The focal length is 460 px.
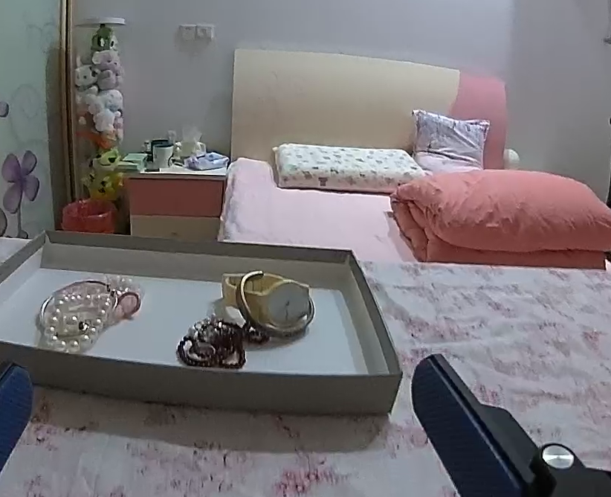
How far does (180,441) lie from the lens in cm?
24.9

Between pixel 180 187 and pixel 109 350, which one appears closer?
pixel 109 350

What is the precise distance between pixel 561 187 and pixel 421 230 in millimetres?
502

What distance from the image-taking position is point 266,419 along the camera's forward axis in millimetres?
278

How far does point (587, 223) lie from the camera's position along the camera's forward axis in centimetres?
120.4

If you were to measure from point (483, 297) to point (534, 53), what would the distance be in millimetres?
2465

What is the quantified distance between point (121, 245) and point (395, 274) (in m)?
0.297

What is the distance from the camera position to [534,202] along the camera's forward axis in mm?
1248

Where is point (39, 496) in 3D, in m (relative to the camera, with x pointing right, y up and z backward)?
(-0.133, -0.135, -0.186)

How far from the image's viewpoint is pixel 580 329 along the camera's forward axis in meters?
0.414

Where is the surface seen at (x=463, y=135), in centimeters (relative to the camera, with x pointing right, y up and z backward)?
(82.9, 56.5, -222.1)

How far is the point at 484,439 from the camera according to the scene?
0.077m

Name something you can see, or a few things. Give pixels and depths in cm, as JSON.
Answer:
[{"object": "cream-strapped watch", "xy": [275, 306], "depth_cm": 36.3}, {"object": "pink bed", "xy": [312, 209], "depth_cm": 166.5}, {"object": "folded salmon quilt", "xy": [505, 216], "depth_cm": 121.5}, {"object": "shallow grey cardboard tray", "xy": [164, 388], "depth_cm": 26.8}]

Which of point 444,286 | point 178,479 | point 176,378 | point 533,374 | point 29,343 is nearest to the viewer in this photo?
point 178,479

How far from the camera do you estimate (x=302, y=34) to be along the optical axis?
2.144m

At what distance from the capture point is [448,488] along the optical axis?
232mm

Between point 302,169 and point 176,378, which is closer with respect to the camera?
point 176,378

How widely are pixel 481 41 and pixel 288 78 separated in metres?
1.128
